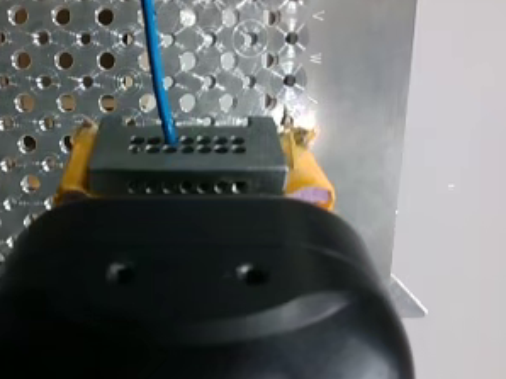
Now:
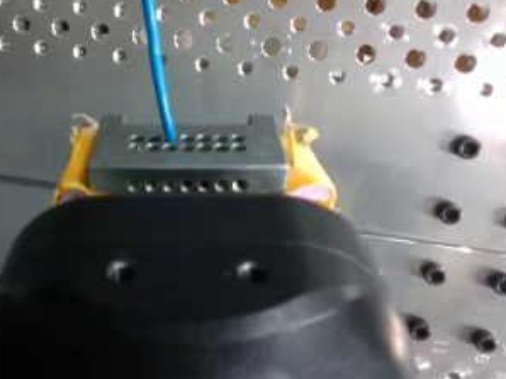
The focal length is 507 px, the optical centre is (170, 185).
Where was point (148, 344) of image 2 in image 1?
on the gripper
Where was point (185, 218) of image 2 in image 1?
on the gripper
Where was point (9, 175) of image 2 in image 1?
out of view
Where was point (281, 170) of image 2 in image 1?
moved
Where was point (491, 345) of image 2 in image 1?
out of view
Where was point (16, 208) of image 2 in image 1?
out of view
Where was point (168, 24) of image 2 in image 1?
out of view
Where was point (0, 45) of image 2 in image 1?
out of view
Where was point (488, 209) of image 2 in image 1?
out of view
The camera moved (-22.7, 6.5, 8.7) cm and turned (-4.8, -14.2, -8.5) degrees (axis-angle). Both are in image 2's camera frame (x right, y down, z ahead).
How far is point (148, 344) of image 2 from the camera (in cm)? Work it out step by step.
Same point in image 1: it moves with the camera, so can't triangulate
Estimated depth ≈ 6.6 cm
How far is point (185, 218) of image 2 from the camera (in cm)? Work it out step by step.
Same point in image 1: it moves with the camera, so can't triangulate
Estimated depth ≈ 8.7 cm
